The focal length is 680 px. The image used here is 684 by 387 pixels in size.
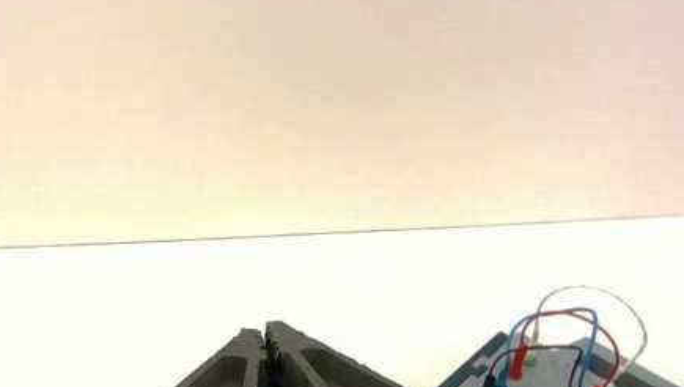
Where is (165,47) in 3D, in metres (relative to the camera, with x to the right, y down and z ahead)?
(-0.174, -0.143, 0.660)

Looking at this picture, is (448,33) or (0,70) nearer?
(0,70)

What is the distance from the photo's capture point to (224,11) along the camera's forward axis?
0.658 meters

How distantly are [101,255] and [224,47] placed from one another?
269 mm

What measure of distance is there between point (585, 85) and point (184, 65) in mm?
440

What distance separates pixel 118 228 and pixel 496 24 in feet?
1.499

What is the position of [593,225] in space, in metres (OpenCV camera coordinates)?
(0.304, 0.042, 0.911)

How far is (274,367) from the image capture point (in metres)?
0.121

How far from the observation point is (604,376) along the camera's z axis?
562mm

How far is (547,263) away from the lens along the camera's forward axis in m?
0.833

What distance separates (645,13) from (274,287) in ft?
1.572

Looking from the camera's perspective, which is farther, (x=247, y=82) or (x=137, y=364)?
(x=247, y=82)

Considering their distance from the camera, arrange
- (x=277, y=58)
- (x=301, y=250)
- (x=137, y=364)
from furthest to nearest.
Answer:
1. (x=301, y=250)
2. (x=277, y=58)
3. (x=137, y=364)

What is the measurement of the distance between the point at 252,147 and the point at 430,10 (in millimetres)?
225

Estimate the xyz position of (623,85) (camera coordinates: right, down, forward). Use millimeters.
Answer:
(302, -117, 825)

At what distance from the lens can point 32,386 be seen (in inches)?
22.34

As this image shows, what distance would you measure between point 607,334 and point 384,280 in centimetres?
22.0

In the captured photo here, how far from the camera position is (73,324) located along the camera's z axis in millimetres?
638

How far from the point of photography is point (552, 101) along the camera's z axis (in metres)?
0.810

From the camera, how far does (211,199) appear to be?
759 millimetres

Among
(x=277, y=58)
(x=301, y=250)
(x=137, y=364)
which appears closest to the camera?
(x=137, y=364)

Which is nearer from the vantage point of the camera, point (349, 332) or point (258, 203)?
point (349, 332)

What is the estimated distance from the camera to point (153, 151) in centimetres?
71.2
